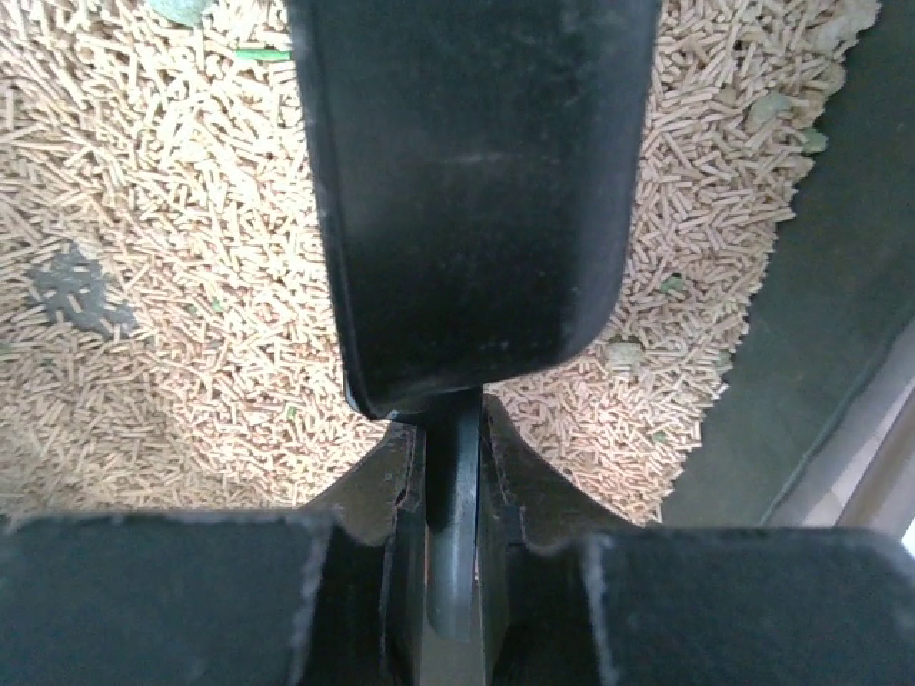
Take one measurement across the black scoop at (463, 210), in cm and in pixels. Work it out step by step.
Actual size ≈ 4.3 cm
Edge pixels: (318, 210), (631, 210)
Size in the image = 631 - 318 = 313 px
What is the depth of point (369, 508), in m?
0.083
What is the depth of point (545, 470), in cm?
10.3
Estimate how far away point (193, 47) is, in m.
0.112
